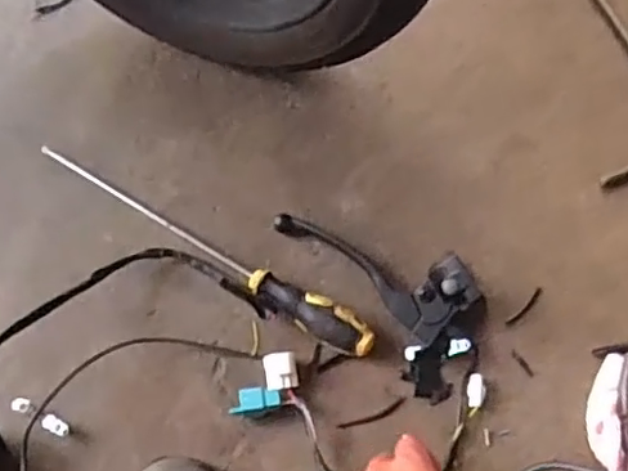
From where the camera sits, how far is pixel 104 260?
2.092 ft

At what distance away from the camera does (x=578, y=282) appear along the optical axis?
62.4 centimetres

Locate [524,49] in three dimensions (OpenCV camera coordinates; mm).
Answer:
(201, -178, 708)

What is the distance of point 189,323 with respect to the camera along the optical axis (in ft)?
2.04

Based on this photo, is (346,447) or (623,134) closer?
(346,447)

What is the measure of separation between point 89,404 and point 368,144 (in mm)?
329

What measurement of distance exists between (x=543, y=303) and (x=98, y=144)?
1.387 feet

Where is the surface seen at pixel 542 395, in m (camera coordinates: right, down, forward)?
(0.181, 0.127, 0.585)

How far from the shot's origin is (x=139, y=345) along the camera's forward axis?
24.00 inches

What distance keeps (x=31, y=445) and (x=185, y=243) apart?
202 mm

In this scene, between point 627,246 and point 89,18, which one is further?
point 89,18

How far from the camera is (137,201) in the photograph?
25.93 inches

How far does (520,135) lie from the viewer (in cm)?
67.4

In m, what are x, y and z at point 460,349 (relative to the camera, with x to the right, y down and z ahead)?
(0.115, 0.090, 0.582)

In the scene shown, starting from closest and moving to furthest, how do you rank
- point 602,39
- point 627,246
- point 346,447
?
point 346,447 < point 627,246 < point 602,39

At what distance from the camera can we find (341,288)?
631 millimetres

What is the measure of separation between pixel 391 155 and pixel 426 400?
8.81 inches

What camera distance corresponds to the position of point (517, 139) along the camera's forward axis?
0.67 meters

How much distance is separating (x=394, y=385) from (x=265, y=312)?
0.391 feet

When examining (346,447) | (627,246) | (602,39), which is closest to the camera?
(346,447)

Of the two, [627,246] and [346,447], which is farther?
[627,246]

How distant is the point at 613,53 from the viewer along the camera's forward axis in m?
0.70

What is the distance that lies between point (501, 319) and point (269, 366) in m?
0.19
